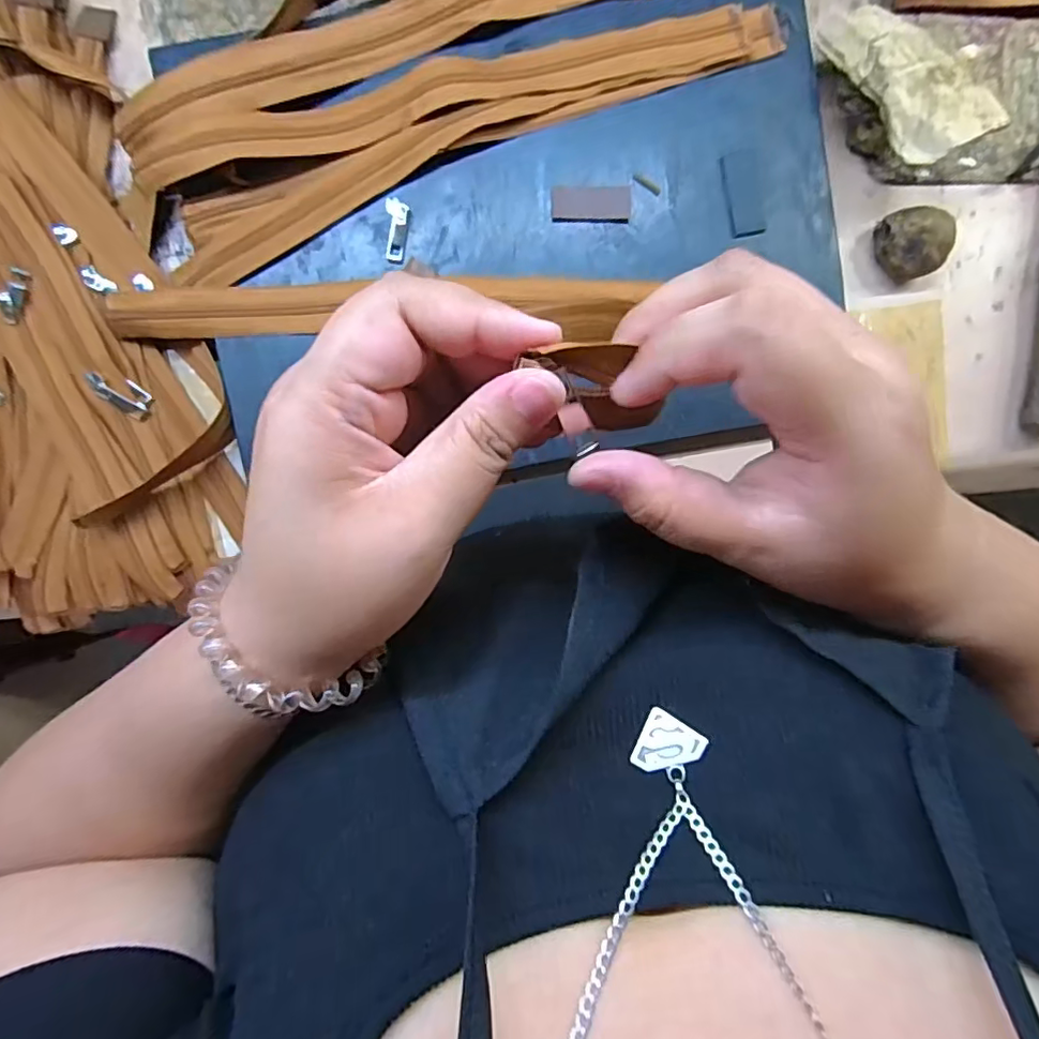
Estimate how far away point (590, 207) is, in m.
0.378
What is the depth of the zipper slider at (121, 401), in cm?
39.9
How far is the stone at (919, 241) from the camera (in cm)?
39.0
